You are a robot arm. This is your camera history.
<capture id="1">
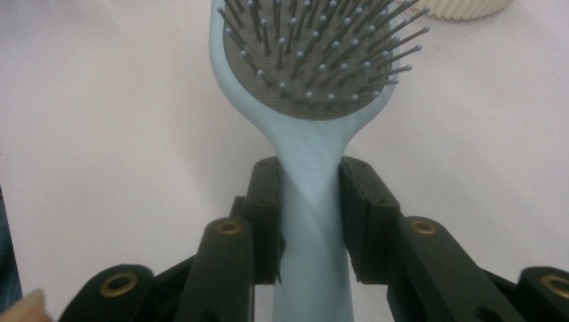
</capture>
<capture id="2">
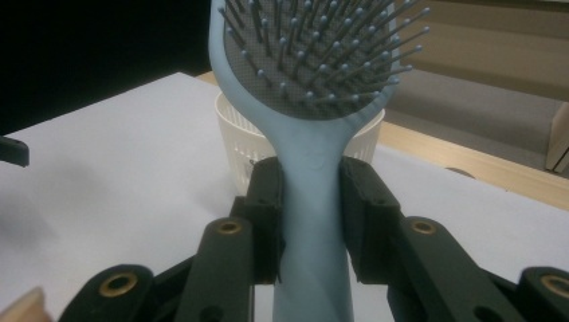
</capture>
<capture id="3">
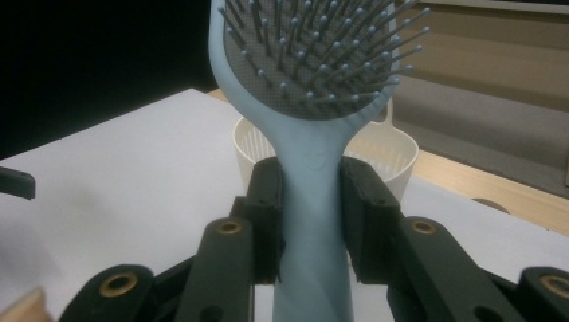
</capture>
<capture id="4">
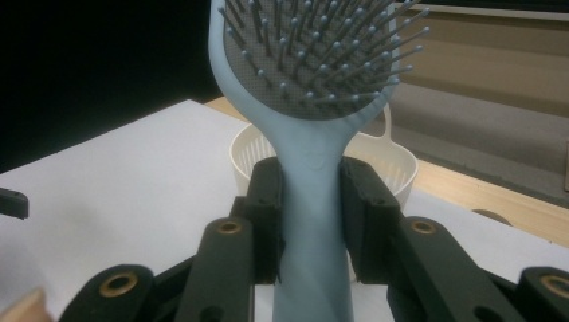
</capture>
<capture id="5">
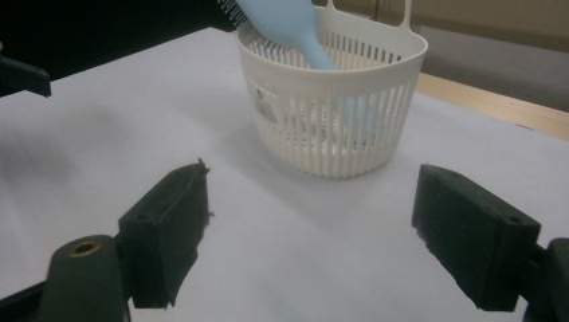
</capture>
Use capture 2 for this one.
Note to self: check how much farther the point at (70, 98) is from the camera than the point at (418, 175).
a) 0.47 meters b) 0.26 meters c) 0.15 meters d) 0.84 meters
b
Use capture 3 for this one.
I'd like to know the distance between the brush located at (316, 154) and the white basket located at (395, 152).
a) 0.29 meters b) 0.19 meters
b
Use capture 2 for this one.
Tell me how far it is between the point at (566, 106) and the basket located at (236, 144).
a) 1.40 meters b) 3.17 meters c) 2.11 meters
c
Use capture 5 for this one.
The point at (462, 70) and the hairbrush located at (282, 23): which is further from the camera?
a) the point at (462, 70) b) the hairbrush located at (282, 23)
a
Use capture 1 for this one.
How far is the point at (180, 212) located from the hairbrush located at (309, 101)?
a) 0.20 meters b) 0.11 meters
b
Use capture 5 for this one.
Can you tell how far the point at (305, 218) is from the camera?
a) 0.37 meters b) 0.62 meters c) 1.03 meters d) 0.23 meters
d
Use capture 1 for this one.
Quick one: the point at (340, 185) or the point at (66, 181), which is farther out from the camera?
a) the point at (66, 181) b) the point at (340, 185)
a
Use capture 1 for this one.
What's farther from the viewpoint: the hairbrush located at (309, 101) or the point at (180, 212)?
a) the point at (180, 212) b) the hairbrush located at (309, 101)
a
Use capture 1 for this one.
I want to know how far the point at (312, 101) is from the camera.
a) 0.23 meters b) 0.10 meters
b
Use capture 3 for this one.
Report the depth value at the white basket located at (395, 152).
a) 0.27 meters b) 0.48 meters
a
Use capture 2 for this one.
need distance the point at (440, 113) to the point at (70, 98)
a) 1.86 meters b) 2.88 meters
a
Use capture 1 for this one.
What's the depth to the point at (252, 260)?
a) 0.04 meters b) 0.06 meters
b
